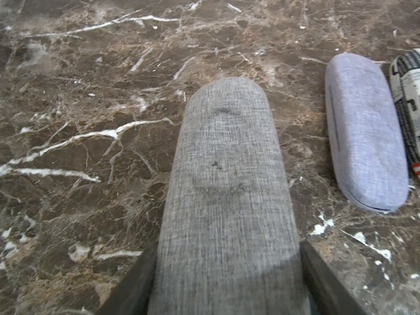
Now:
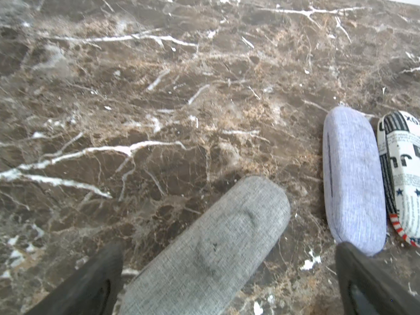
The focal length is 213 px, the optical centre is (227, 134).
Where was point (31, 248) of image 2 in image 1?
[24, 238]
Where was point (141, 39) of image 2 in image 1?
[121, 23]
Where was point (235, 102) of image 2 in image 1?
[224, 69]
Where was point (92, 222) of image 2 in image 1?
[82, 207]
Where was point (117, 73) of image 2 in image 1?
[99, 59]
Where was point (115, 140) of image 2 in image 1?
[101, 125]
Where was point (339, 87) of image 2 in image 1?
[341, 37]
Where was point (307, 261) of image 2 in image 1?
[317, 226]
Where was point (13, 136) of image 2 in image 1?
[1, 134]
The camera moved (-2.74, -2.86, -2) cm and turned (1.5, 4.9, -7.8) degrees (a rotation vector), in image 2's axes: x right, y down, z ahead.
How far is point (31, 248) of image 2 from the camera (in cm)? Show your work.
In image 1: (24, 238)
Lens distortion: small, but non-square pixels can throw off triangulation
Depth by eye ≈ 17.7 cm
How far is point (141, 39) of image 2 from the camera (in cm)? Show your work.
In image 1: (121, 23)
Lens distortion: small, but non-square pixels can throw off triangulation
Depth by eye ≈ 30.4 cm
